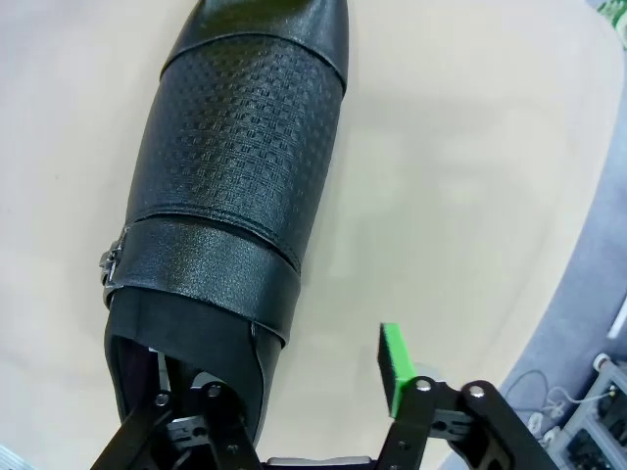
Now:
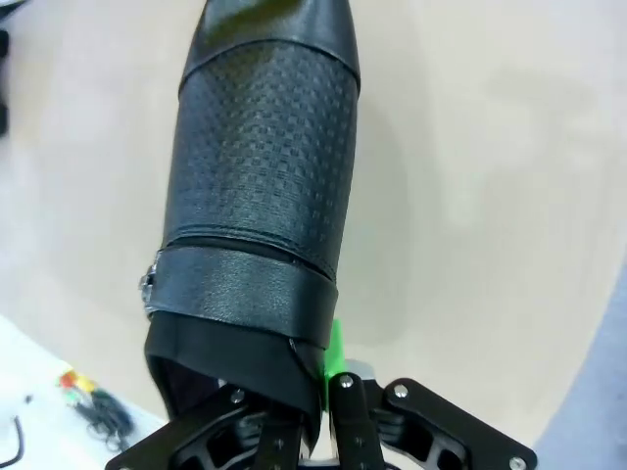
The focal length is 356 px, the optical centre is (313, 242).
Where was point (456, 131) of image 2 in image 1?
[361, 204]
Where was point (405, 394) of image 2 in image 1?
on the gripper
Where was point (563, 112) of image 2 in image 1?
[497, 202]
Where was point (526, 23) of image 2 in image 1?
[486, 87]
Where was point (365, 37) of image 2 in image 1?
hidden
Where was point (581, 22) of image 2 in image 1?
[549, 101]
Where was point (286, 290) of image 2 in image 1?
moved
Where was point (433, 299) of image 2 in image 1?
[298, 385]
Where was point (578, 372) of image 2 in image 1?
[451, 456]
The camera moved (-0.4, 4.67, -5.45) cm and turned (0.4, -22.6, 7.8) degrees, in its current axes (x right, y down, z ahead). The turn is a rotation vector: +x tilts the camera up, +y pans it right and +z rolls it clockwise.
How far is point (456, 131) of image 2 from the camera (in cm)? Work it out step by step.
Match in image 1: (361, 204)
Lens distortion: too large to triangulate
Depth by eye ≈ 21.4 cm
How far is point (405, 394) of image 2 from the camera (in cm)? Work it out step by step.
Match in image 1: it moves with the camera, so can't triangulate
Depth by eye ≈ 9.6 cm
